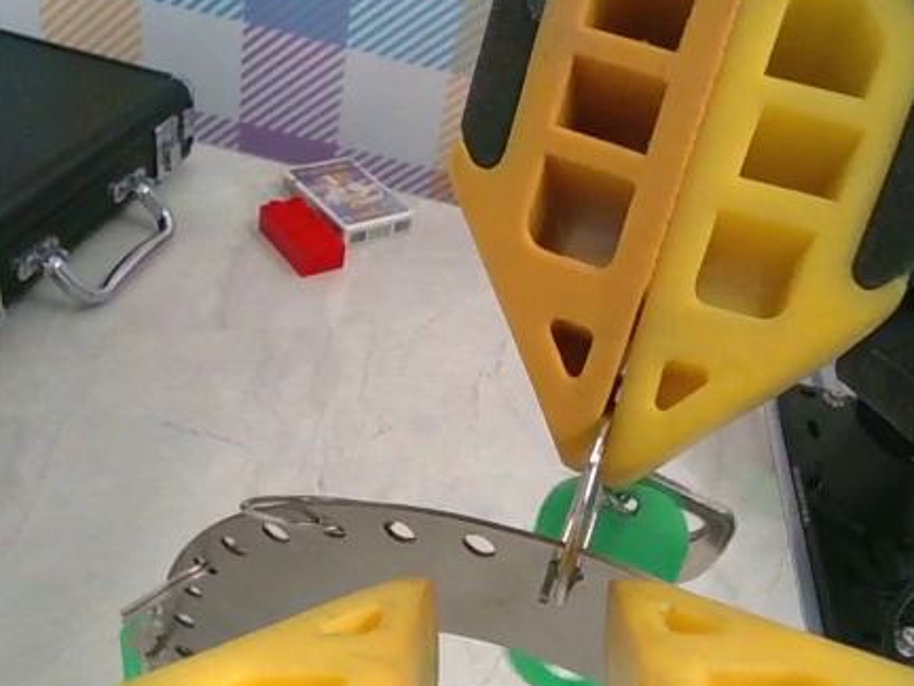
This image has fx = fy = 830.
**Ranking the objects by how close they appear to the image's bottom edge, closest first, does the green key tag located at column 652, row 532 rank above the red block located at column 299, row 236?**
yes

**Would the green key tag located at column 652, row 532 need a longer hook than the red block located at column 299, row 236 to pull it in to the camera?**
no

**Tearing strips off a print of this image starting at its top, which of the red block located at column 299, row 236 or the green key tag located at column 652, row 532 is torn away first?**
the red block

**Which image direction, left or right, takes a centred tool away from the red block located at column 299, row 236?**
right

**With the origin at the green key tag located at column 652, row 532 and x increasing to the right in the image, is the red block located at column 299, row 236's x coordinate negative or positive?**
negative

